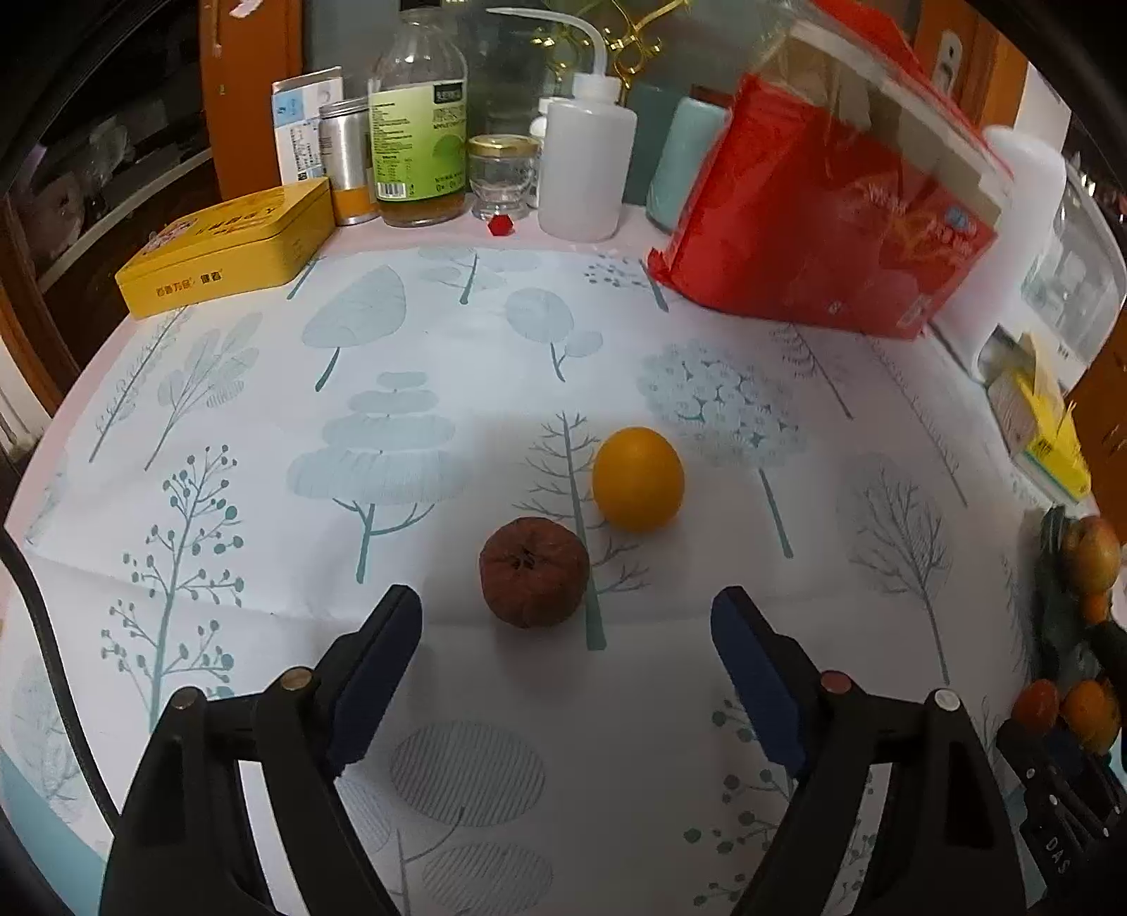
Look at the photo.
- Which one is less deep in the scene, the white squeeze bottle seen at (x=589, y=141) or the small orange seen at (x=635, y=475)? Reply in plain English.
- Of the white squeeze bottle seen at (x=589, y=141) and the small orange seen at (x=635, y=475), nearest the camera position is the small orange.
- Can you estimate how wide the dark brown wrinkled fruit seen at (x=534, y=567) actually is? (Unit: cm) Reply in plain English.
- From the image, the width of the dark brown wrinkled fruit seen at (x=534, y=567) is estimated at 3.0 cm.
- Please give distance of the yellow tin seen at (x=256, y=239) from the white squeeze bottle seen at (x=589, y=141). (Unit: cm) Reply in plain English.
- A string stretched from the yellow tin seen at (x=256, y=239) to the white squeeze bottle seen at (x=589, y=141) would measure 22.8 cm.
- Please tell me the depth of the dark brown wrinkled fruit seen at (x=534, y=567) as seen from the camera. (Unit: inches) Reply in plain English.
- The depth of the dark brown wrinkled fruit seen at (x=534, y=567) is 4.5 in.
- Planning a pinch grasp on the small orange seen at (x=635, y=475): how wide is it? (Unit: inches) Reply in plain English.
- The small orange seen at (x=635, y=475) has a width of 1.2 in.
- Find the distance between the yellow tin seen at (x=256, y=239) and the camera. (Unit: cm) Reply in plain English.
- The depth of the yellow tin seen at (x=256, y=239) is 19.8 cm.
